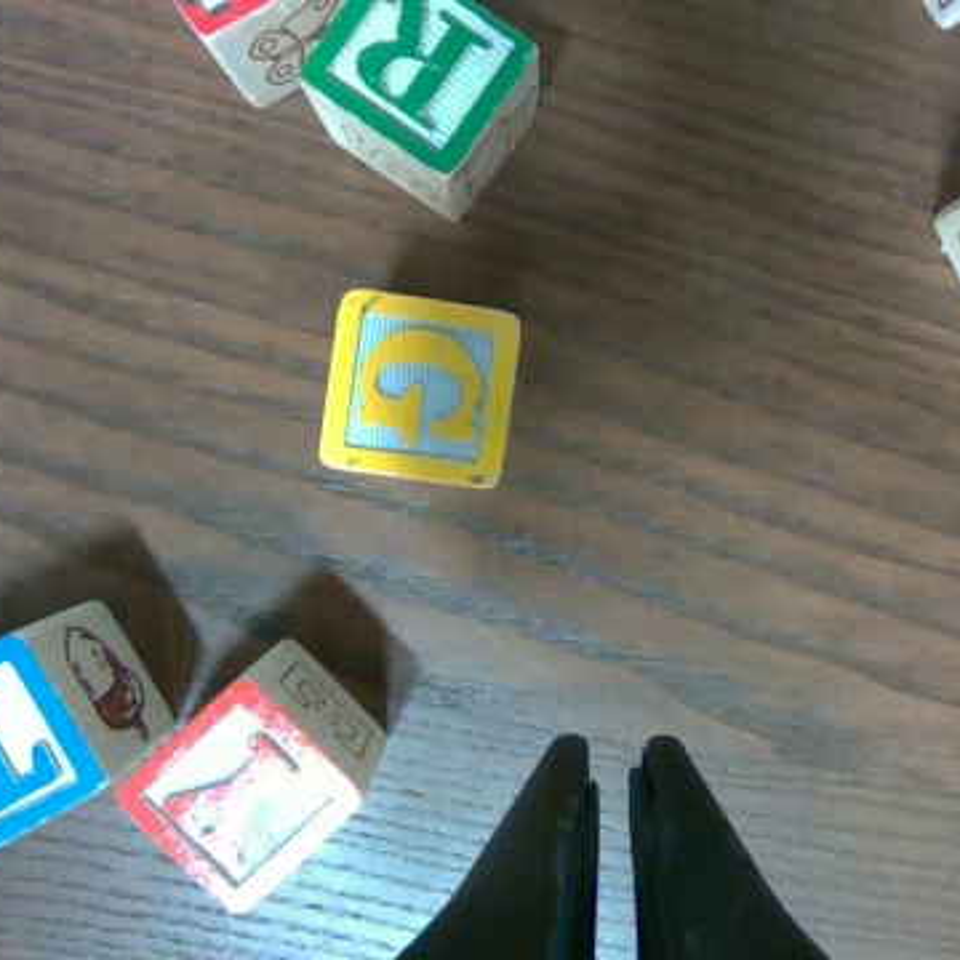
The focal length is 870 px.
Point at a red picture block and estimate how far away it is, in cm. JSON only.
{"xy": [241, 782], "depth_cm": 14.4}
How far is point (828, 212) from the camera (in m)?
0.182
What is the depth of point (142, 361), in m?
0.168
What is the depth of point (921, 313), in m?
0.185
